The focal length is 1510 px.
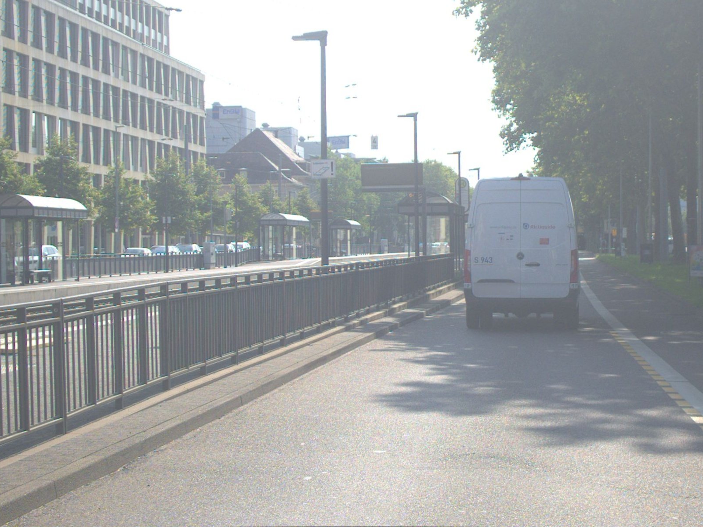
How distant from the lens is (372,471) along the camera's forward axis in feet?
32.6

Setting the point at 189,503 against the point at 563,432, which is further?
the point at 563,432

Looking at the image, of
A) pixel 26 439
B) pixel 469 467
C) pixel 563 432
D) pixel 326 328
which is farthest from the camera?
pixel 326 328

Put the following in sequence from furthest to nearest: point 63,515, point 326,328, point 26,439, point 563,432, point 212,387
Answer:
point 326,328 → point 212,387 → point 563,432 → point 26,439 → point 63,515

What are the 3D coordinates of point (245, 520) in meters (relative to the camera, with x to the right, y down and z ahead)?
(-0.57, 1.37, 8.10)

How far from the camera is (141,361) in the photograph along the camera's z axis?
12.3m

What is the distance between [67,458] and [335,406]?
14.6 ft

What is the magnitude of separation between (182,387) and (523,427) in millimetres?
3077

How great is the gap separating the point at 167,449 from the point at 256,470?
988mm

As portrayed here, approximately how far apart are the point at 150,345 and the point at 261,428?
1.28 m

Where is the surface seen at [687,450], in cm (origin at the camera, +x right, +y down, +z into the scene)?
(250, 138, 1121)

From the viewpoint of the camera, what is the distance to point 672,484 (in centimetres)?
958

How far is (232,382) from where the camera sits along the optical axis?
48.1ft

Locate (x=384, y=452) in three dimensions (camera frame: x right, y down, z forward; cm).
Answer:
(24, 136, 1091)

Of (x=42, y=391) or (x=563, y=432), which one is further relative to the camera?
(x=563, y=432)

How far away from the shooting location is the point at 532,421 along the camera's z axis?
1288 centimetres

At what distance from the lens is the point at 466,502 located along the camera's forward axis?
896 cm

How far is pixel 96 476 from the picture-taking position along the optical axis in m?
9.08

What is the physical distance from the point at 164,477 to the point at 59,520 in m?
1.57

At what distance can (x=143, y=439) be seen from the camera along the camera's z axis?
10.5 m

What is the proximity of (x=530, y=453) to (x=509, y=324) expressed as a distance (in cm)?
1655

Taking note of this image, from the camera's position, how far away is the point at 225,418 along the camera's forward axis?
12356 mm
